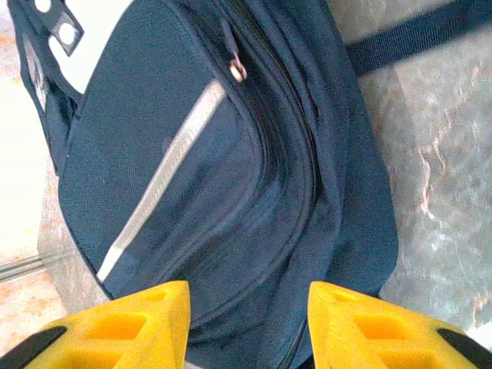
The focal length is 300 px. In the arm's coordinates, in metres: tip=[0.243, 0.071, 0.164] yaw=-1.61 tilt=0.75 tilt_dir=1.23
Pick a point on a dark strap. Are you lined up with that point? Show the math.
Dark strap: pixel (415, 31)
Spot straight below the gripper: (376, 207)
Gap right in the picture ~ -0.001 m
Gap up in the picture ~ 0.102 m
Picture right, in the arm's axes = (cos(yaw), sin(yaw)) = (cos(-1.61), sin(-1.61)) = (-0.039, -0.999)
Picture up, in the arm's axes = (-sin(yaw), cos(yaw)) = (0.999, -0.039)
Move = gap right * picture right + gap up * picture up = -0.001 * (-0.039, -0.999) + 0.102 * (0.999, -0.039) = (0.102, -0.003) m
Target = tip + move = (0.243, 0.071) + (0.102, -0.003) = (0.345, 0.068) m
Length of the move = sqrt(0.102**2 + (-0.003)**2) = 0.102 m
Lined up (within 0.02 m)? 0.102 >= 0.02, so no
